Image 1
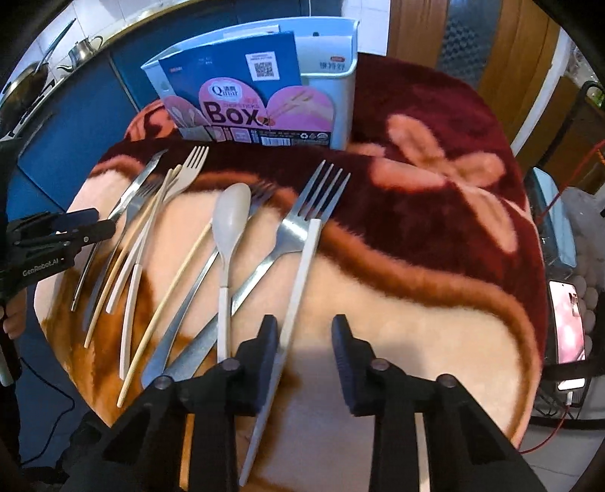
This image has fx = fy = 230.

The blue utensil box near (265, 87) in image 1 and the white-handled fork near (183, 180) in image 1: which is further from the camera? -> The white-handled fork.
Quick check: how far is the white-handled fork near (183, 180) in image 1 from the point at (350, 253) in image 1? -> 6 inches.
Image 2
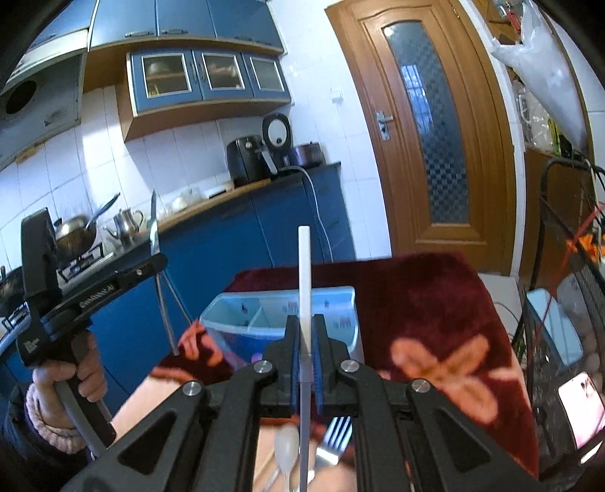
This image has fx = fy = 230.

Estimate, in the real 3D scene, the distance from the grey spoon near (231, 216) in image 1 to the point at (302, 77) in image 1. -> 4 inches.
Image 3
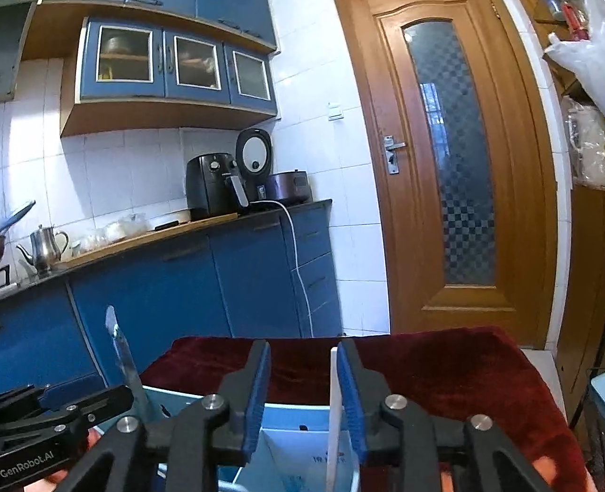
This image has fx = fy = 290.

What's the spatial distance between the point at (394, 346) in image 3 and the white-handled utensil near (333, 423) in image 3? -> 11 inches.
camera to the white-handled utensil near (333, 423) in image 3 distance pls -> 5 inches.
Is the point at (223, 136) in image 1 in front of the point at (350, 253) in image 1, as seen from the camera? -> No.
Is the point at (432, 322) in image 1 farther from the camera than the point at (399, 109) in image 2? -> No.
